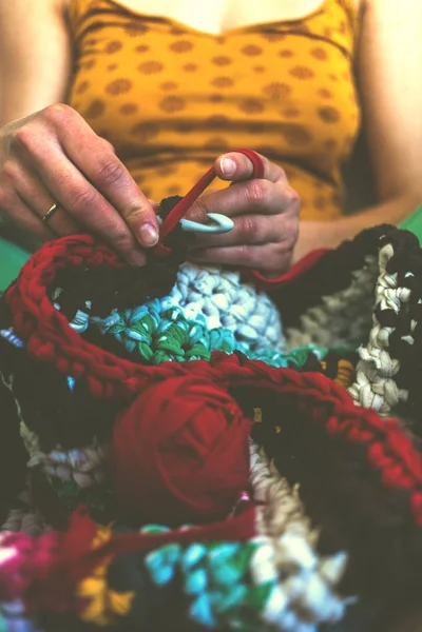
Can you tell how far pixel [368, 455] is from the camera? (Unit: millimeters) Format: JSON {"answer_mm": 444}
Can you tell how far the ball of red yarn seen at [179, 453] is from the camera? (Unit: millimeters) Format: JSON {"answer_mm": 449}
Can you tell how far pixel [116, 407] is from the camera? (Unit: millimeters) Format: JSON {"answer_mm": 487}
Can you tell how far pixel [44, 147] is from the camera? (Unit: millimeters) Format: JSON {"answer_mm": 610}
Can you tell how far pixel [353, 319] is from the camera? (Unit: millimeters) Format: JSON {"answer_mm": 655}
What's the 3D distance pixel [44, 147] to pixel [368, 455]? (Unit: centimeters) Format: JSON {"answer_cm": 31.8}
